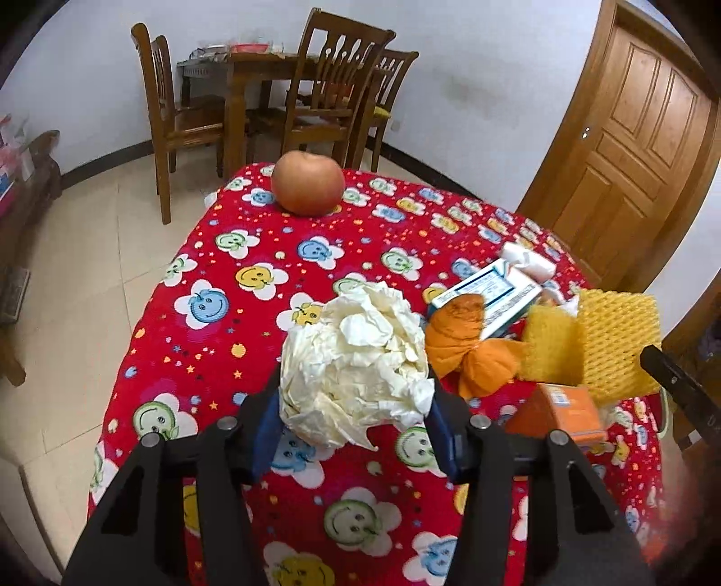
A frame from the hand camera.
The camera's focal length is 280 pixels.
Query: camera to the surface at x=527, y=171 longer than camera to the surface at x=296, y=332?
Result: Yep
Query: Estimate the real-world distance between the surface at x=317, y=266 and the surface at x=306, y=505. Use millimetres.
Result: 168 millimeters
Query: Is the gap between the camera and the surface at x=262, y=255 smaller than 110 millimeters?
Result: Nope
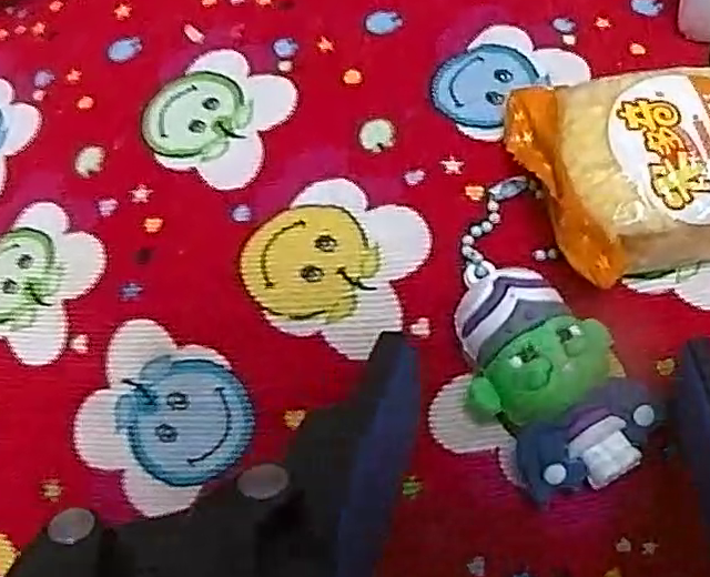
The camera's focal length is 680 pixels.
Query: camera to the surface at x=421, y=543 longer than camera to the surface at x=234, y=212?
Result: Nope
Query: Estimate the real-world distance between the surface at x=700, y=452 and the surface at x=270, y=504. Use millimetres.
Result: 61 millimeters
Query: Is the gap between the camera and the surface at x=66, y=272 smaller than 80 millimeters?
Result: Nope
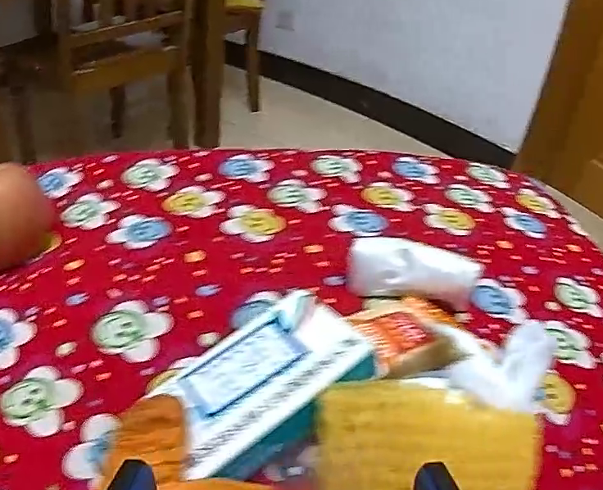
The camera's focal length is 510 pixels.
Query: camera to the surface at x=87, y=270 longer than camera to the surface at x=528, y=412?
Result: Yep
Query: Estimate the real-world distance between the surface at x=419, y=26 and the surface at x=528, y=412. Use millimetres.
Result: 1792 millimeters
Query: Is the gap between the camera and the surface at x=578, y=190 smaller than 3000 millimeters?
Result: Yep
